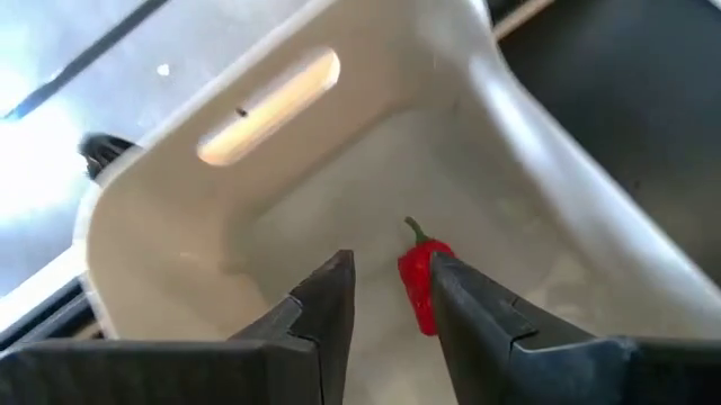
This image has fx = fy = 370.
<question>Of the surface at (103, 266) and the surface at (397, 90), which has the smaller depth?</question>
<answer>the surface at (103, 266)</answer>
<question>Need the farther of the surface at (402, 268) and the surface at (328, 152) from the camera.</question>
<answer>the surface at (328, 152)</answer>
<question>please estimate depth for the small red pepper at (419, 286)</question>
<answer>approximately 145 millimetres</answer>
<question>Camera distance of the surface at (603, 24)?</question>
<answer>approximately 165 millimetres</answer>
